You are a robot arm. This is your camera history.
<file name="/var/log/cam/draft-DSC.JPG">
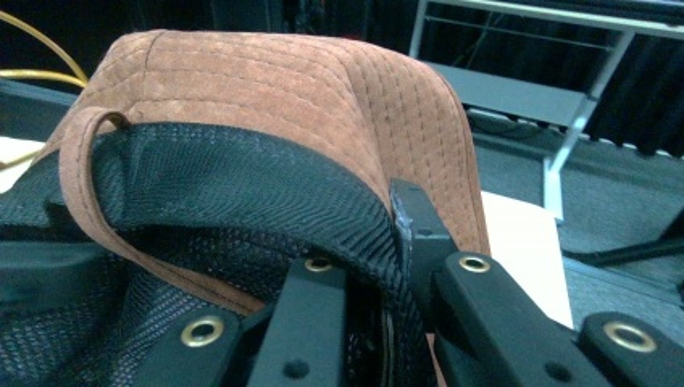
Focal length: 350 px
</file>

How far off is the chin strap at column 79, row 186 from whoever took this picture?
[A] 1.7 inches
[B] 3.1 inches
B
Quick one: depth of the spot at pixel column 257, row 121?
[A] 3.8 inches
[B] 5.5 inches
A
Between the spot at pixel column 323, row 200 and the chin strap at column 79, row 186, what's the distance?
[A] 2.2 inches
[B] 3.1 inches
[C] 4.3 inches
A
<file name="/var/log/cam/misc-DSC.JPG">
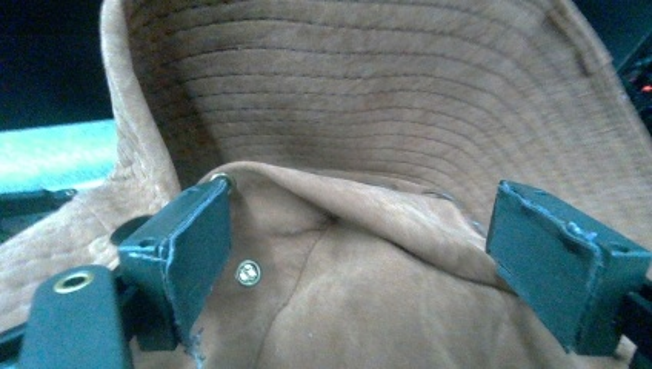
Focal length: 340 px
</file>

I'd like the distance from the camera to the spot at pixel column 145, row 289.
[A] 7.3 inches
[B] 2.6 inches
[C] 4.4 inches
B
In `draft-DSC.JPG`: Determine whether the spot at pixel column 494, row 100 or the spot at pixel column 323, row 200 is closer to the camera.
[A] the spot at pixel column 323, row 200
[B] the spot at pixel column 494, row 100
A
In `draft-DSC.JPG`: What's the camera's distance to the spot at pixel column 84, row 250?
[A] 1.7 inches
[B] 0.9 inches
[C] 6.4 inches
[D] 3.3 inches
D
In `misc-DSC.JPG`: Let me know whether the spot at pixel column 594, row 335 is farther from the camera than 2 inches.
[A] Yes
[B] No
A
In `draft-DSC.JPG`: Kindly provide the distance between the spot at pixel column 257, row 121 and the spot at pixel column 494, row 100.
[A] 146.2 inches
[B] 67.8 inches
B
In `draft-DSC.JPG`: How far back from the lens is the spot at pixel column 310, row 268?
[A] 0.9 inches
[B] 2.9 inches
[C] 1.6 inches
B
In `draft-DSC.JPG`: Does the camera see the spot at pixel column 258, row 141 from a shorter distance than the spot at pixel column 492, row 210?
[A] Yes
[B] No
A
